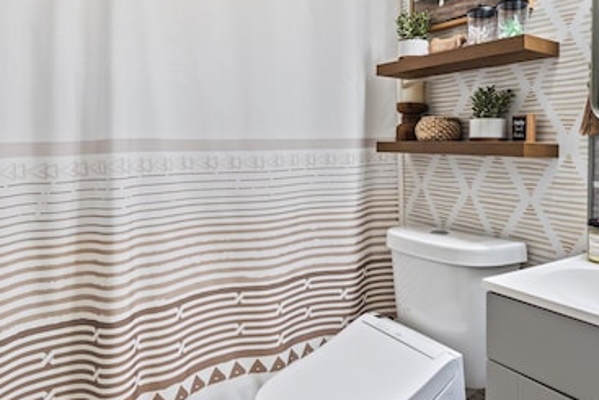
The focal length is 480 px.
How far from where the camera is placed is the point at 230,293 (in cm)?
152

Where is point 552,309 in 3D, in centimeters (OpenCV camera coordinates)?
(47, 20, 87)

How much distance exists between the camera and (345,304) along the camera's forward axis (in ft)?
5.67

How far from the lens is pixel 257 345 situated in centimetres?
157

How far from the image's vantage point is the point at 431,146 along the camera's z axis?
1509 mm

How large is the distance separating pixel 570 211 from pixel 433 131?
1.59ft

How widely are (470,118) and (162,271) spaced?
1051 mm

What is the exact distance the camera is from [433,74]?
160 centimetres

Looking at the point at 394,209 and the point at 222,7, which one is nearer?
the point at 222,7

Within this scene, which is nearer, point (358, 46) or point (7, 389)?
point (7, 389)

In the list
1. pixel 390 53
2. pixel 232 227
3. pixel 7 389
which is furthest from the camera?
pixel 390 53

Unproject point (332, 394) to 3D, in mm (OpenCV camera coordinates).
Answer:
(89, 485, 1275)

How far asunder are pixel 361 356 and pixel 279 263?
39 centimetres

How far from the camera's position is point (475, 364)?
53.3 inches

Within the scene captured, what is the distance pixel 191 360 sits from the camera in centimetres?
147

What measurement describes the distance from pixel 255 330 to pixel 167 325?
28cm

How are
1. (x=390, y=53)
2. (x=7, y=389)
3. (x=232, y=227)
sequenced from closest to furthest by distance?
(x=7, y=389) → (x=232, y=227) → (x=390, y=53)

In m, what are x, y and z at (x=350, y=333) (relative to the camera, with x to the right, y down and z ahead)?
(0.16, 0.40, 1.52)

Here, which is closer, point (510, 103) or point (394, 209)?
point (510, 103)

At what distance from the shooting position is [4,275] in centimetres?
122

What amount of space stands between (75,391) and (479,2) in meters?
1.59

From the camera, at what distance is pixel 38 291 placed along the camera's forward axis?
4.16ft

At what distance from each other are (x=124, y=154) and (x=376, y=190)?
900 mm
